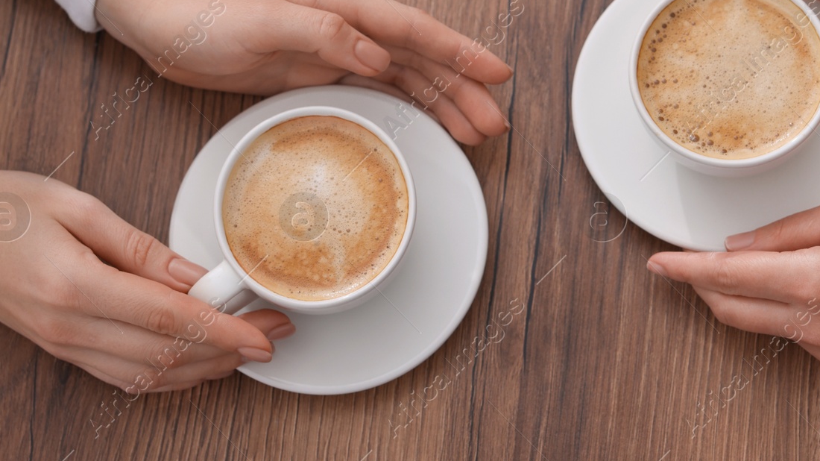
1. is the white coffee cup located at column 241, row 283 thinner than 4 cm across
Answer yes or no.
No.
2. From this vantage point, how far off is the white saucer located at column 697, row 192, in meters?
Approx. 0.549 m.
